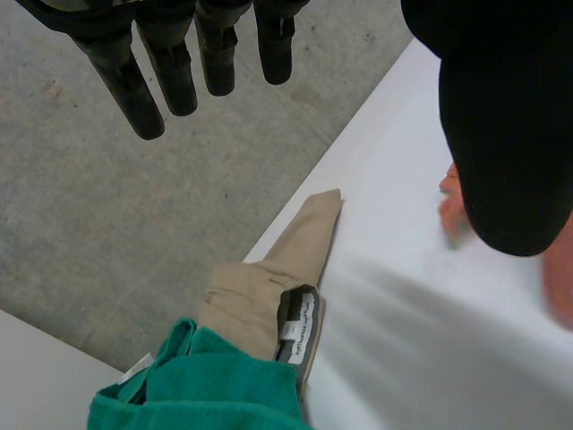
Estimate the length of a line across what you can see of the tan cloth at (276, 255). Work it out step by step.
Real span ~ 19.8 cm
Opposite edges: (228, 340), (312, 195)
Apparent span = sqrt((312 - 228)**2 + (340 - 195)**2) = 168 px
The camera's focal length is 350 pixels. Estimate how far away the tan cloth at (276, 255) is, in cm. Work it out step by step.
Depth = focal length * real span / apparent span = 350 * 19.8 / 168 = 41.2 cm
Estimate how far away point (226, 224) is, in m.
0.649
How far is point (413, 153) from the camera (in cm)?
40.7
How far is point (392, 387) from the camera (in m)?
0.235
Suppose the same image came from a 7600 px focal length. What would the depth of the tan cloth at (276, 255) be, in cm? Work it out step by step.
Depth = focal length * real span / apparent span = 7600 * 19.8 / 168 = 895.7 cm
